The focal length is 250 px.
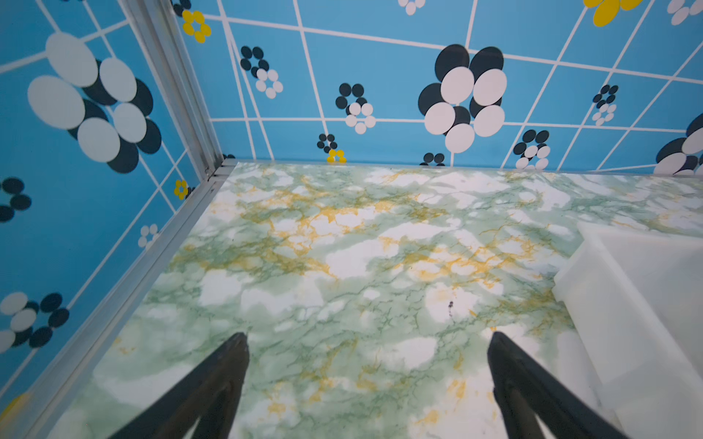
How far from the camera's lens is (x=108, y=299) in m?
0.287

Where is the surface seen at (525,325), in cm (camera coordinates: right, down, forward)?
(16.1, 11.5, 24.8)

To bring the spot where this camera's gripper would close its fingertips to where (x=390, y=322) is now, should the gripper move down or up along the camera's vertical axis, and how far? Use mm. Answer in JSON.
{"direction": "down", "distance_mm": 60}

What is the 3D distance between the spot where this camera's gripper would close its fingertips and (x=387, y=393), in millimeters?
146

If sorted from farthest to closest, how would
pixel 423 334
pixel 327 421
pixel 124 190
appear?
pixel 124 190
pixel 423 334
pixel 327 421

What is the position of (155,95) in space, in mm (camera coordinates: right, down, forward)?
(-296, -142, 345)

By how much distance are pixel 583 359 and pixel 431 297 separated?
0.461 ft

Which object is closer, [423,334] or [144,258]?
[423,334]

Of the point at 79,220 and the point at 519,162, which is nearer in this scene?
the point at 79,220

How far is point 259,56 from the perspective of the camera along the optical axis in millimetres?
368

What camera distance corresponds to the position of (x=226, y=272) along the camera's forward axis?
10.90 inches

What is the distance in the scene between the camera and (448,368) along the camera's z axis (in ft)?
0.714

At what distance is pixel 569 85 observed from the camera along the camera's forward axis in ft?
1.379

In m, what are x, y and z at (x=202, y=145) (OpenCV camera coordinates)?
(-0.278, -0.093, 0.420)

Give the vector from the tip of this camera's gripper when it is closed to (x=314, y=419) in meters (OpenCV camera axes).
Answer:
(-0.039, 0.104, 0.095)

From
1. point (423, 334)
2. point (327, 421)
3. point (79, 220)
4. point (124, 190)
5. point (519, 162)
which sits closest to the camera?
point (327, 421)

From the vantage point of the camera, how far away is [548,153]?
49.6cm

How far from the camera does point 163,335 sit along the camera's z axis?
0.227 m

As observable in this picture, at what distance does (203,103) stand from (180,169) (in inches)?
4.22

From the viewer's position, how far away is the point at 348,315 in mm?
247

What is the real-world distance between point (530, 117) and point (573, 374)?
0.389 metres

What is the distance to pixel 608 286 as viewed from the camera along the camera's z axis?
211 millimetres

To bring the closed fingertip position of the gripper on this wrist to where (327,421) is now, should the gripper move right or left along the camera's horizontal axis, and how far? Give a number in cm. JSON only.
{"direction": "left", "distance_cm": 2.8}

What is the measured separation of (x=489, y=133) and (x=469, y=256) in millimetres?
265

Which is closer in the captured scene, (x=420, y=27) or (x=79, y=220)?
(x=79, y=220)

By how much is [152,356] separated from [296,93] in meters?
0.357

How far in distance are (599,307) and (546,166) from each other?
1.219 feet
